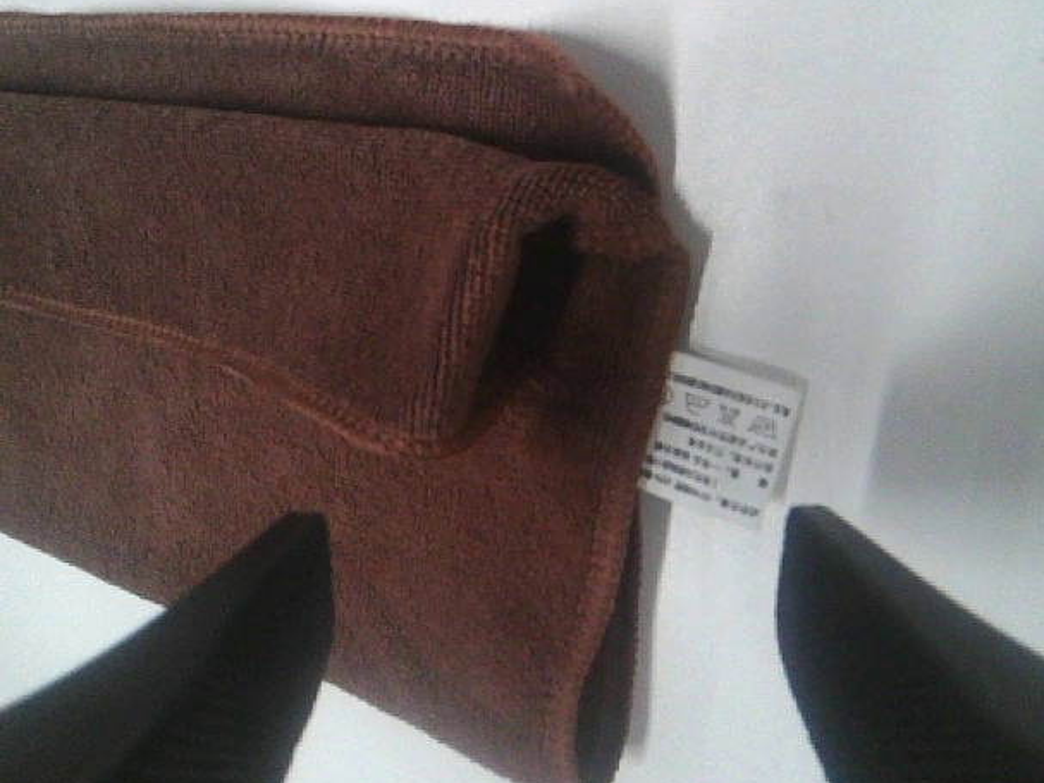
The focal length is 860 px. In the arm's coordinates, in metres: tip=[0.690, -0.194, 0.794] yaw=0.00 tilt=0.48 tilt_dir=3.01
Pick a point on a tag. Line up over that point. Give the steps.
Tag: at (724, 429)
Where the gripper would land: (628, 486)
Gap right in the picture ≈ 0.013 m
Gap up in the picture ≈ 0.009 m
Picture right, in the arm's axes = (cos(yaw), sin(yaw)) = (cos(0.00), sin(0.00)) = (1.000, 0.000)
Picture up, in the arm's axes = (-sin(yaw), cos(yaw)) = (0.000, 1.000)
Move = gap right × picture right + gap up × picture up = 0.013 × (1.000, 0.000) + 0.009 × (0.000, 1.000) = (0.013, 0.009) m
New position = tip + move = (0.690, -0.194) + (0.013, 0.009) = (0.703, -0.185) m
Length of the move = √(0.013² + 0.009²) = 0.016 m
Lined up before the move (within 0.02 m)? 0.016 < 0.02, so yes
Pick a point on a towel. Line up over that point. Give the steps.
Towel: at (387, 214)
Where the gripper would land: (628, 486)
Gap right in the picture ≈ -0.045 m
Gap up in the picture ≈ 0.043 m
Picture right, in the arm's axes = (cos(yaw), sin(yaw)) = (cos(0.00), sin(0.00)) = (1.000, 0.000)
Picture up, in the arm's axes = (-sin(yaw), cos(yaw)) = (0.000, 1.000)
Move = gap right × picture right + gap up × picture up = -0.045 × (1.000, 0.000) + 0.043 × (0.000, 1.000) = (-0.045, 0.043) m
New position = tip + move = (0.690, -0.194) + (-0.045, 0.043) = (0.645, -0.151) m
Length of the move = √((-0.045)² + 0.043²) = 0.062 m
Lined up before the move (within 0.02 m)? 0.062 ≥ 0.02, so no
